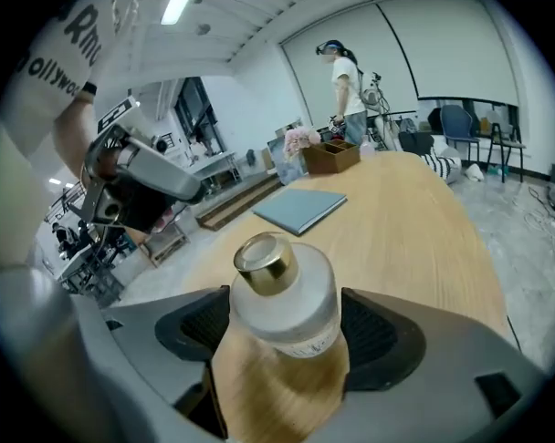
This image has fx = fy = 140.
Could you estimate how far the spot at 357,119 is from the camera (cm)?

around 99.5cm

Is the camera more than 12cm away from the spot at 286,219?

yes

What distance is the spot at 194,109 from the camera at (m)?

around 3.944m

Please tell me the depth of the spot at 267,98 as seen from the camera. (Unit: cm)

around 216.5cm

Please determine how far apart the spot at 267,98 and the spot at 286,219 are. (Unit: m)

around 3.072m

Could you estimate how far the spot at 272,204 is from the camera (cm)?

around 36.9cm

